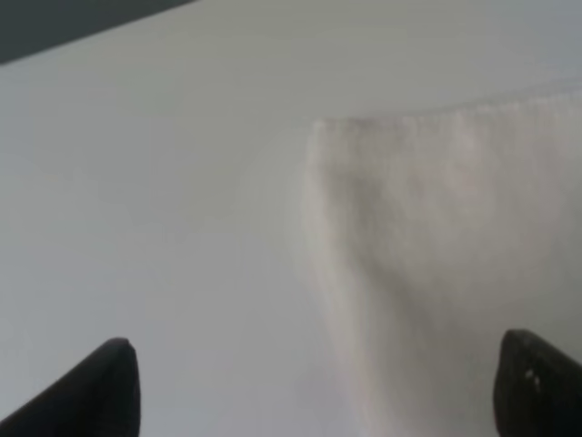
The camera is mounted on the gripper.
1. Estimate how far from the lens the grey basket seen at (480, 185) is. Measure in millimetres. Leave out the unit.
Not in the image
